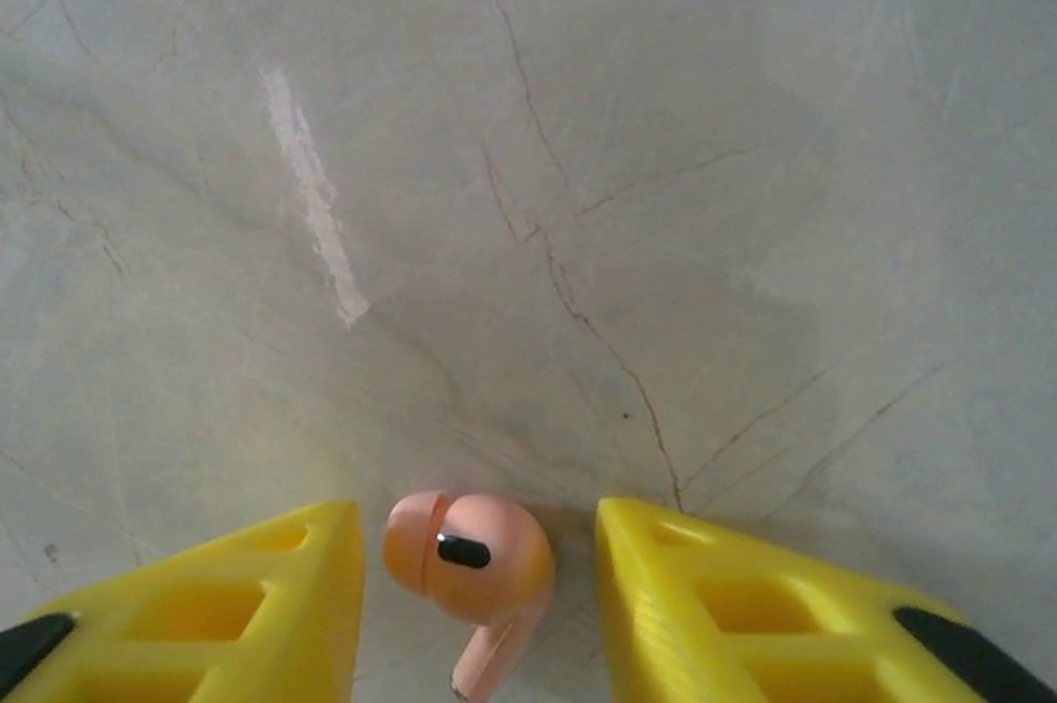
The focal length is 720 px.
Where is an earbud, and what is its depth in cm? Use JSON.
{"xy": [471, 552], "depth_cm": 8.5}
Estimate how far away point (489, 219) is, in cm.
8.6
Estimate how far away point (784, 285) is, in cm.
8.1
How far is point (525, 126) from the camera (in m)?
0.083
